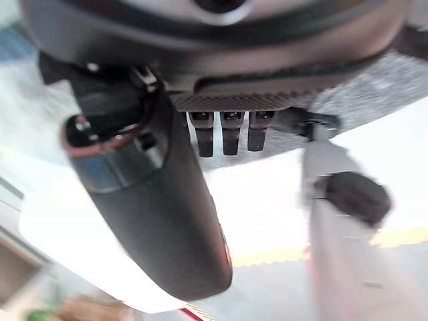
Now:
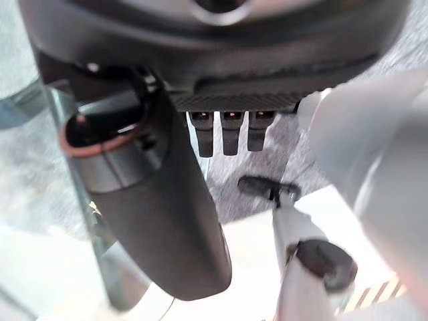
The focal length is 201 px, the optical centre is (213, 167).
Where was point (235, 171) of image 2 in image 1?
hidden
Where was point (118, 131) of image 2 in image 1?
on the gripper
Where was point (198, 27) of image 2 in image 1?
on the gripper
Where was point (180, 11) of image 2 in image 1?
on the gripper
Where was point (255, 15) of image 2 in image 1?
on the gripper
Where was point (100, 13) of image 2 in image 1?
on the gripper
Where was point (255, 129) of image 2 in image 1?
on the gripper
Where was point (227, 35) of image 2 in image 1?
on the gripper
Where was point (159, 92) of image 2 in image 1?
on the gripper
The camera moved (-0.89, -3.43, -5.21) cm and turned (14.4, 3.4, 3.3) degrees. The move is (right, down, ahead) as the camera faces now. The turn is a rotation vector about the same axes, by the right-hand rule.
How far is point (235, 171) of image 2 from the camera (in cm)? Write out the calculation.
Same point in image 1: hidden, so can't triangulate
Depth: about 66.5 cm
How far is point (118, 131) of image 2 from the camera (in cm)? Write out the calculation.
Same point in image 1: it moves with the camera, so can't triangulate
Depth: about 5.3 cm
